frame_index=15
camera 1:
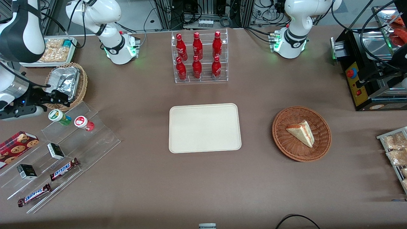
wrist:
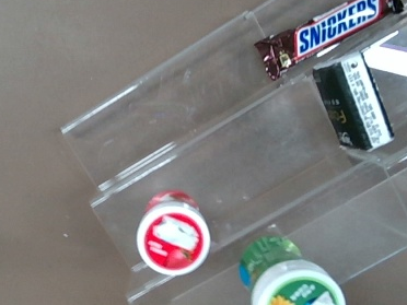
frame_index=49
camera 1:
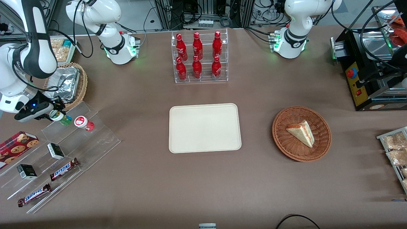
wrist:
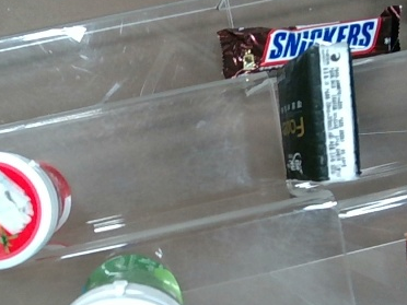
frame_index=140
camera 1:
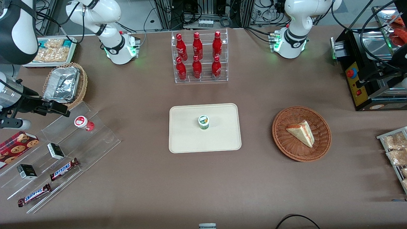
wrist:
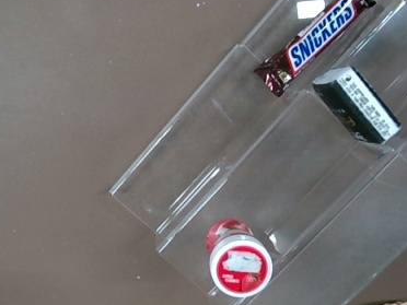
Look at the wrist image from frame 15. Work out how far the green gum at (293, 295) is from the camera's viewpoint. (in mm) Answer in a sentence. The camera is separated from the green gum at (293, 295) by 257 millimetres.
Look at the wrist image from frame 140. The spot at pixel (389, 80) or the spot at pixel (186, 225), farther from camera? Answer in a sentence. Between the spot at pixel (186, 225) and the spot at pixel (389, 80), the one that lies farther from the camera is the spot at pixel (389, 80).
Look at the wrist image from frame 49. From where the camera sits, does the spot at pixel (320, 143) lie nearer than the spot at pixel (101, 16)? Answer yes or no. yes
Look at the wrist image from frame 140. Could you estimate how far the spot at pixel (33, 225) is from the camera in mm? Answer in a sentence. The image puts the spot at pixel (33, 225) at a depth of 527 millimetres.
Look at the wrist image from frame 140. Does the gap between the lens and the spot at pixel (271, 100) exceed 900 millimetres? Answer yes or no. no
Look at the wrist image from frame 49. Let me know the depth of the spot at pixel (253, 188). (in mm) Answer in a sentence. Seen from the camera, the spot at pixel (253, 188) lies at a depth of 295 millimetres.
